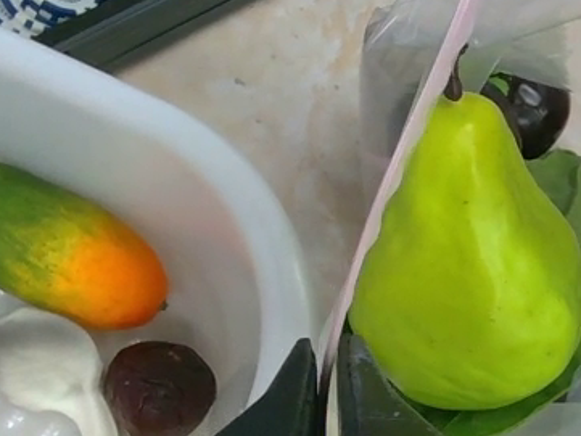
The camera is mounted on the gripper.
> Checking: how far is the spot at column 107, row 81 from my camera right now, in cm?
The depth of the spot at column 107, row 81 is 24.3 cm.
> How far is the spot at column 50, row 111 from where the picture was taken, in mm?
The z-distance from the camera to the spot at column 50, row 111 is 258 mm.
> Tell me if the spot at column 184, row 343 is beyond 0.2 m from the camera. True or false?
true
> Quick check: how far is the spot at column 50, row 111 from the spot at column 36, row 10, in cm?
From the spot at column 50, row 111 to the spot at column 36, row 10 it is 11.2 cm.
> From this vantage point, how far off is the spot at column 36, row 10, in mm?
Measured from the camera, the spot at column 36, row 10 is 346 mm away.
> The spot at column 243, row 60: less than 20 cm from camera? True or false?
false
